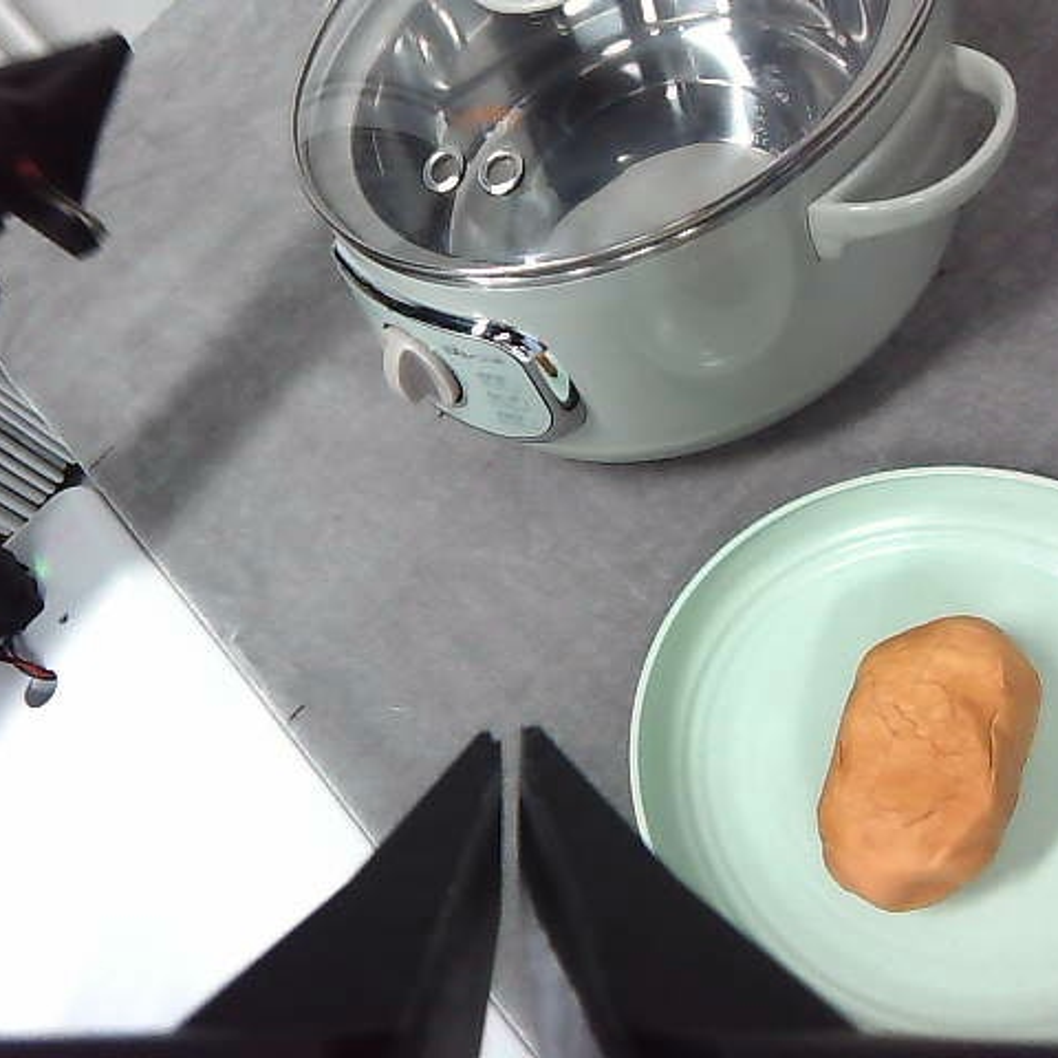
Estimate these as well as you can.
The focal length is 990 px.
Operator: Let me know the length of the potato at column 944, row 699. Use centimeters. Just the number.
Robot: 9.0
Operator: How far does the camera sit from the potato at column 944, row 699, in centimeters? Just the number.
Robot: 29.2
